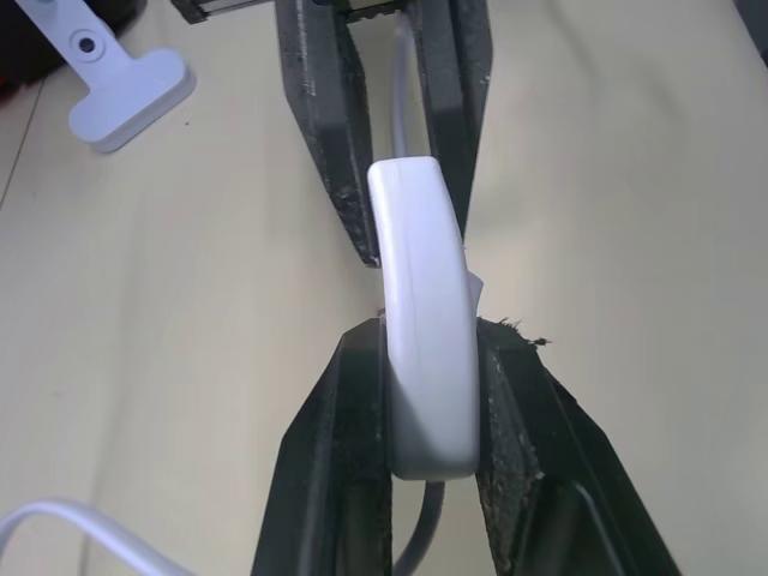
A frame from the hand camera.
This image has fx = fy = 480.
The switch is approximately 1.4 centimeters in width.
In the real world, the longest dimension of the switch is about 5.5 centimeters.
